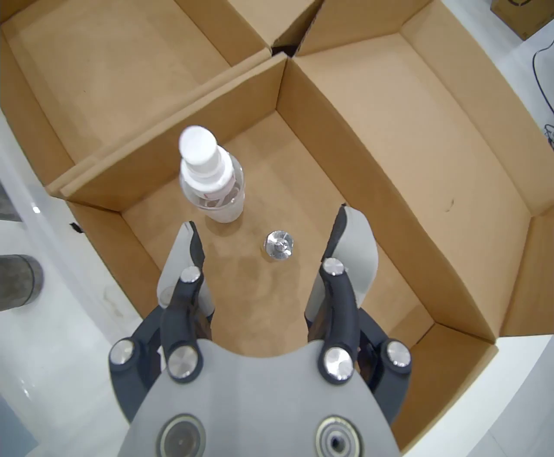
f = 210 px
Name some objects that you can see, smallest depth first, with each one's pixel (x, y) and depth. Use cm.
1. small silver metal object: [338, 364]; 5.5 cm
2. small silver metal object: [183, 361]; 5.5 cm
3. small silver metal object: [122, 351]; 6.8 cm
4. clear plastic pump bottle: [211, 178]; 10.0 cm
5. small silver metal object: [278, 244]; 16.9 cm
6. cardboard box: [391, 110]; 19.3 cm
7. cardboard box: [81, 81]; 21.5 cm

